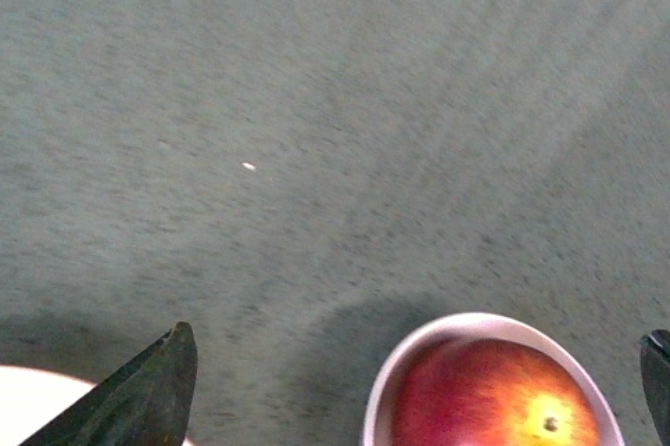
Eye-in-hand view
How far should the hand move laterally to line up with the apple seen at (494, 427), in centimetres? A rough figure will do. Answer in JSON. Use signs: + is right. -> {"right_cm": 4}
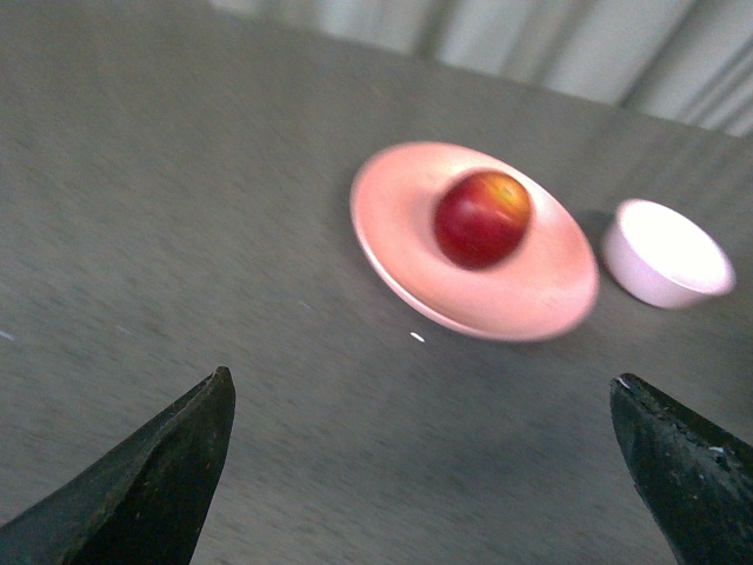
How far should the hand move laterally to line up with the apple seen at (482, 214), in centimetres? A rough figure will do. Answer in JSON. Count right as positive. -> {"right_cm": 7}
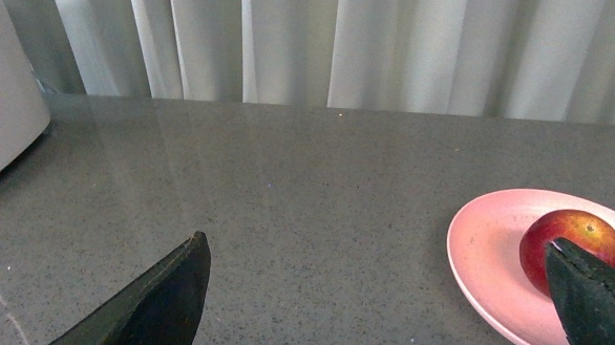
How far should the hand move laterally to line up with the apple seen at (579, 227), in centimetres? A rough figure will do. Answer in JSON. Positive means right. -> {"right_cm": 20}
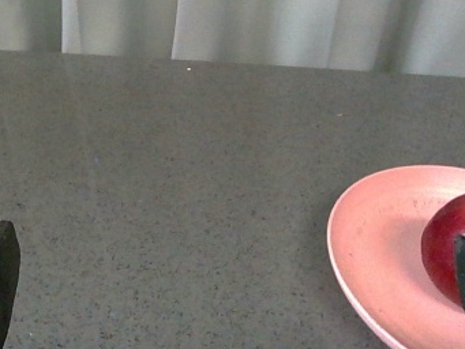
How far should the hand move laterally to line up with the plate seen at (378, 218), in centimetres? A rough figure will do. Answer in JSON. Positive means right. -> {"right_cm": 16}
